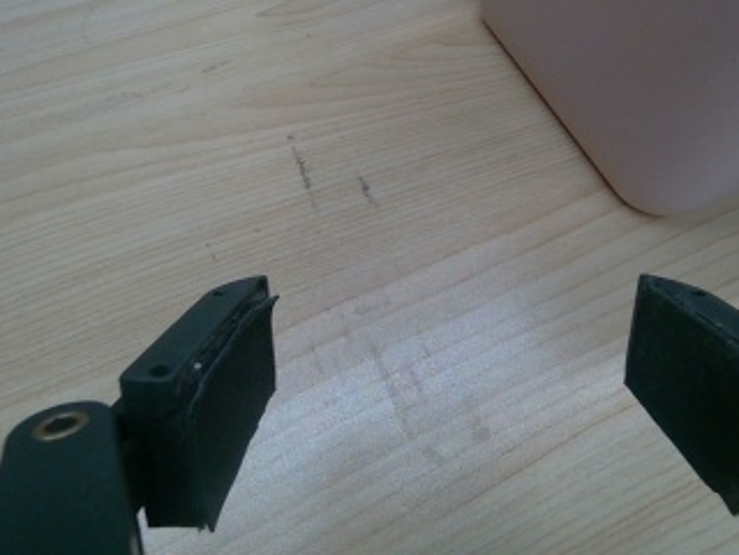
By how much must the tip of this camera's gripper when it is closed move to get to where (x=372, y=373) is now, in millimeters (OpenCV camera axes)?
(-15, 24, 55)

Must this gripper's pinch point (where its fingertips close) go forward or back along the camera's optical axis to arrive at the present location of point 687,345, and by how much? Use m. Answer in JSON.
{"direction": "back", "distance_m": 0.034}

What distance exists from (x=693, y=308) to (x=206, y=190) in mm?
177

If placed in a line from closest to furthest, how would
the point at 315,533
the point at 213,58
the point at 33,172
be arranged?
the point at 315,533, the point at 33,172, the point at 213,58

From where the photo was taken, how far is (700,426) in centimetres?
7.7

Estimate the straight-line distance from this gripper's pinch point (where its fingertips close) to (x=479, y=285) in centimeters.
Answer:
7.0

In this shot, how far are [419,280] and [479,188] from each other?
0.05 m

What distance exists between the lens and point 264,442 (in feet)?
0.53

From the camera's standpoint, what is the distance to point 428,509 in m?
0.15

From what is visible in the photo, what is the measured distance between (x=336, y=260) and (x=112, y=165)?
0.11m

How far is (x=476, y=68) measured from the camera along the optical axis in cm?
22.6

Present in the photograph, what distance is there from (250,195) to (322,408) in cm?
9.0

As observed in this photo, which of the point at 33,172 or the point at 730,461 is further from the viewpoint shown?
the point at 33,172

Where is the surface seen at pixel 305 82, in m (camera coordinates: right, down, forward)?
(-0.028, -0.088, 0.228)

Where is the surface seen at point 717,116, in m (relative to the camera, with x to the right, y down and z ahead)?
(0.103, -0.048, 0.141)

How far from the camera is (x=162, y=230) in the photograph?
199mm

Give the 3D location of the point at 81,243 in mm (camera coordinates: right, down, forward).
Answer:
(-110, -13, 198)

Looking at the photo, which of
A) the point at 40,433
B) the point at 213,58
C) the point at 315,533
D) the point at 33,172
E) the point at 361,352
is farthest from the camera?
the point at 213,58

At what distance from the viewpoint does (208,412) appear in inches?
2.86

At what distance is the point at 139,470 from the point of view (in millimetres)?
70

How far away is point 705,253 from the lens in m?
0.18

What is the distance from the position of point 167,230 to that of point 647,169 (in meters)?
0.18

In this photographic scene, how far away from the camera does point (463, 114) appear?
0.703ft

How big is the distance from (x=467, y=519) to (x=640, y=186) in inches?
5.14

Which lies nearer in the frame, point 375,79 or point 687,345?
point 687,345

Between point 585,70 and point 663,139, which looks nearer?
point 663,139

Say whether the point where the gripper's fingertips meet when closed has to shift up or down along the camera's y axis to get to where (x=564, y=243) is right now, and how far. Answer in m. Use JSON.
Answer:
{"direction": "up", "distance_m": 0.020}
